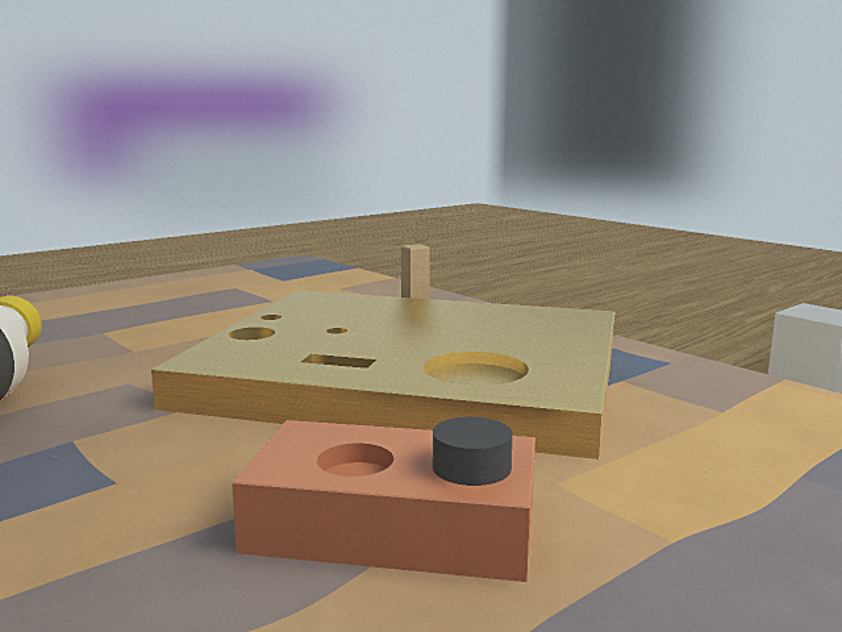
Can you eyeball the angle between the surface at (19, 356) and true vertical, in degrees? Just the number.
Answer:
1
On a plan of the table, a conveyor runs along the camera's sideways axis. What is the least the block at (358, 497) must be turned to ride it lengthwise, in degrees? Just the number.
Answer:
10
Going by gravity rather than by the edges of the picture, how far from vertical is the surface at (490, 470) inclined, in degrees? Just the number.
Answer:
0
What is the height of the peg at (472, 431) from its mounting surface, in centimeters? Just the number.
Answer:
1.3
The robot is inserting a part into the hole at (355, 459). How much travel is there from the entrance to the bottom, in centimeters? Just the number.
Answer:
0.7
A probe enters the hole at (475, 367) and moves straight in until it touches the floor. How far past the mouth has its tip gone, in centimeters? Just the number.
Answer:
0.7
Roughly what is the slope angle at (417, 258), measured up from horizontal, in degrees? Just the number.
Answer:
90
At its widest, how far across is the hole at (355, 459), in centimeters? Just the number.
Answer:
2.6
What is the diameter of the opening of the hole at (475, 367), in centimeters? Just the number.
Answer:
5.1
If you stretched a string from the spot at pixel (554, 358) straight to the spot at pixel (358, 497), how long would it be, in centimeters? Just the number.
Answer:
17.2
